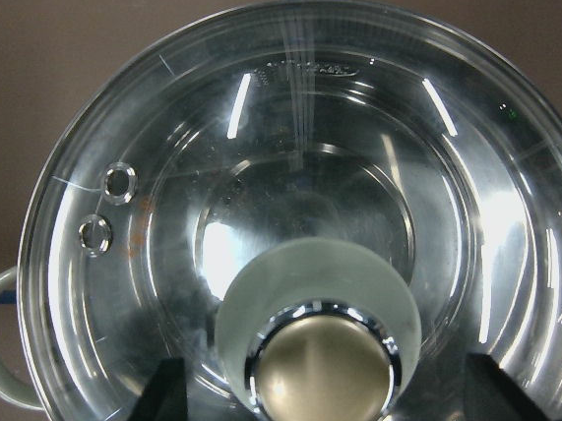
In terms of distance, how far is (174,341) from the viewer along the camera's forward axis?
27.1cm

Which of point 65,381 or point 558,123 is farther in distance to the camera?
point 65,381

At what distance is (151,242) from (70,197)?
0.075 meters

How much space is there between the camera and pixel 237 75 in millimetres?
204

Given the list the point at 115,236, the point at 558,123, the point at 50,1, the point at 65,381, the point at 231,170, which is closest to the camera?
the point at 558,123

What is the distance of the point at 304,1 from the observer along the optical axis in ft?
0.574

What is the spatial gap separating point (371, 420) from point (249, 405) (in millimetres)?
37

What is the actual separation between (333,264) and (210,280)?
0.156 metres

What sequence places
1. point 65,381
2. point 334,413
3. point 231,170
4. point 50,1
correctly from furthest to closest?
point 50,1, point 231,170, point 65,381, point 334,413

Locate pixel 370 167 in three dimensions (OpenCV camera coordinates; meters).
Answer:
(0.053, -0.025, 0.270)

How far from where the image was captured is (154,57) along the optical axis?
0.180 metres

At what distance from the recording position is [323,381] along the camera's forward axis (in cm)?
12.4

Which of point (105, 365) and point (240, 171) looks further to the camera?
point (240, 171)

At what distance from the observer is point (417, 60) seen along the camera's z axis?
18.6 cm

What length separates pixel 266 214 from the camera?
0.929ft

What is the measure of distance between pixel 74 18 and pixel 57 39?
0.018 meters

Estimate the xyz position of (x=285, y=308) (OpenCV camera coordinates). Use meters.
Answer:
(0.001, 0.028, 0.129)

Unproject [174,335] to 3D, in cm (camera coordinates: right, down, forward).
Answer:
(-6.3, 7.4, 27.2)

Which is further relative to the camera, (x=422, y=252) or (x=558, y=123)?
(x=422, y=252)

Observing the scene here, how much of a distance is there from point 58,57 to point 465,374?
1.009ft

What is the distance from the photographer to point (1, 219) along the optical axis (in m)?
0.327

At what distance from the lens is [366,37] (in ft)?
0.606

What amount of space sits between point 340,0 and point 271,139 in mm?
101
